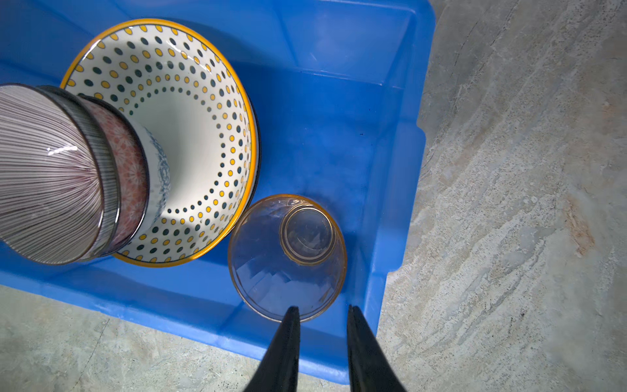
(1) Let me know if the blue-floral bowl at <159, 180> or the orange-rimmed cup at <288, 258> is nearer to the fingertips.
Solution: The orange-rimmed cup
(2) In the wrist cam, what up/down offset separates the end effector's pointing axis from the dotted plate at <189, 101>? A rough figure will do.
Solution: Up by 6cm
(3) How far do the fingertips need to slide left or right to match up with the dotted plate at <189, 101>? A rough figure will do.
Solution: Left by 13cm
